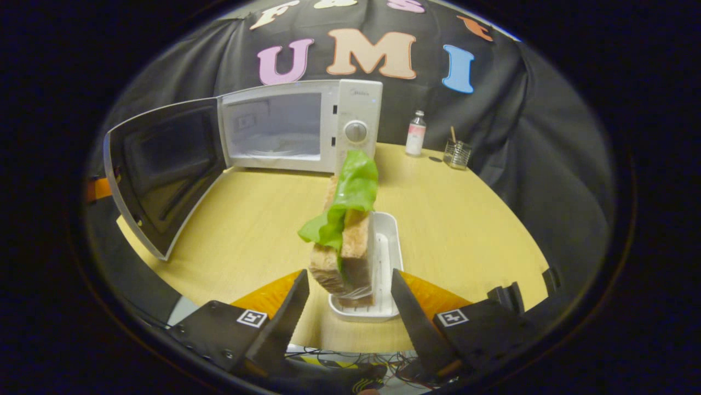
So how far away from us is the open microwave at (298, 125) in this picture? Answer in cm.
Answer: 34.6 cm from the camera.
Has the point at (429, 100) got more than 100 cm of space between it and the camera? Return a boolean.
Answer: False
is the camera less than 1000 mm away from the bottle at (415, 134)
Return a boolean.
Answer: True
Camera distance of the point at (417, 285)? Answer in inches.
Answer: Roughly 4.4 in.
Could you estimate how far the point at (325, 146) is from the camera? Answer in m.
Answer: Roughly 0.372 m from the viewpoint.
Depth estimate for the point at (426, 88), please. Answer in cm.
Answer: I'd estimate 52.4 cm.
